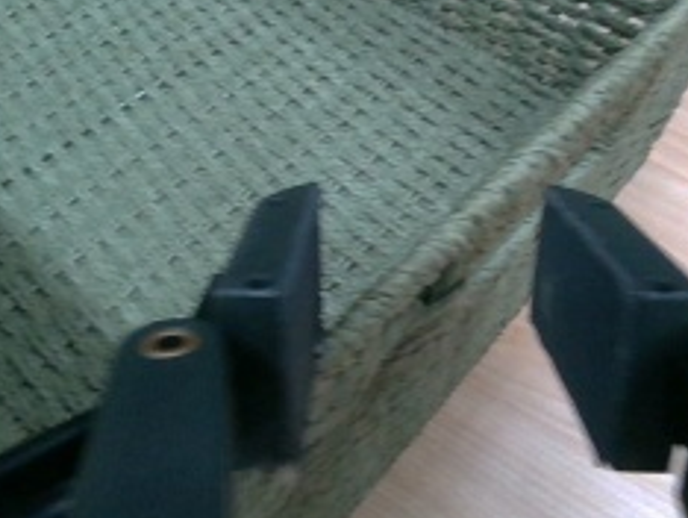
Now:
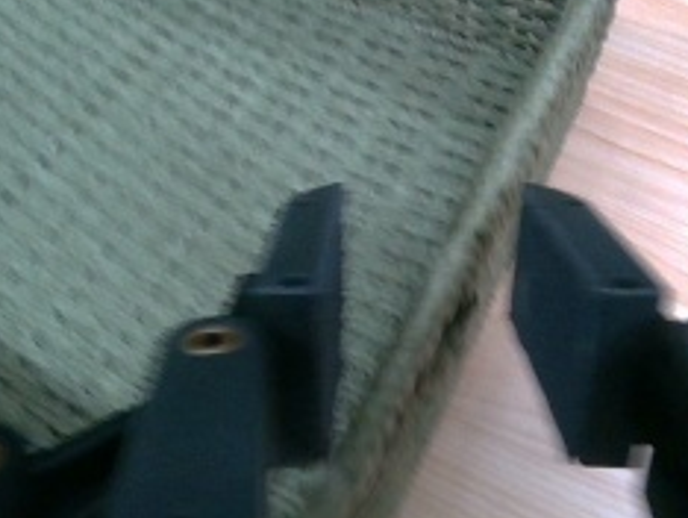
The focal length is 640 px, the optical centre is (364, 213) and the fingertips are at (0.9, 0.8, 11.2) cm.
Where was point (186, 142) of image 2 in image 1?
[256, 121]
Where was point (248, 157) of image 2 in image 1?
[308, 145]
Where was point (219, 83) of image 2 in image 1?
[299, 75]
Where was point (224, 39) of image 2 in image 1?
[315, 38]
